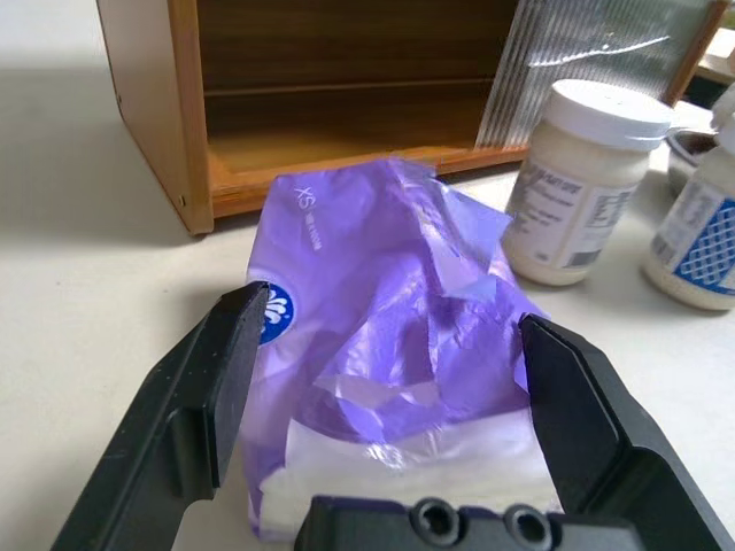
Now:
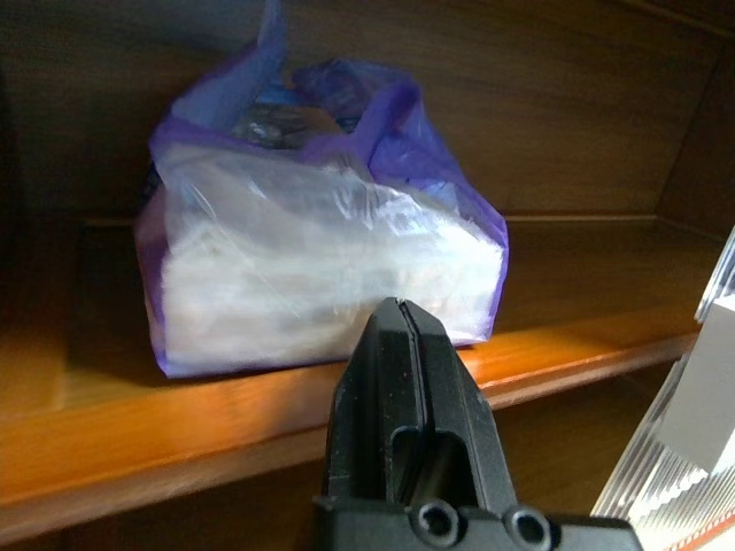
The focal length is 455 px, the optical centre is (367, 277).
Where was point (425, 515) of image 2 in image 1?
on the gripper
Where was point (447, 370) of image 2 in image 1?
on the gripper
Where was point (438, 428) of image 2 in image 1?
on the gripper
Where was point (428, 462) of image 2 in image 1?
on the gripper
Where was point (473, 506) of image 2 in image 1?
on the gripper
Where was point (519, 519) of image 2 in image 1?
on the gripper
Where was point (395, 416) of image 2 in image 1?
on the gripper
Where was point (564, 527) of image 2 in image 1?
on the gripper
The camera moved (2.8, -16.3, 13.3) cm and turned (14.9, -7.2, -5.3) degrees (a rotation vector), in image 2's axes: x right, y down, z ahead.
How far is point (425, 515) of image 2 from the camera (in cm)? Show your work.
Match in image 1: it moves with the camera, so can't triangulate
Depth: about 5.9 cm
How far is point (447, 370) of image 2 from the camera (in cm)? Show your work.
Match in image 1: it moves with the camera, so can't triangulate
Depth: about 8.3 cm
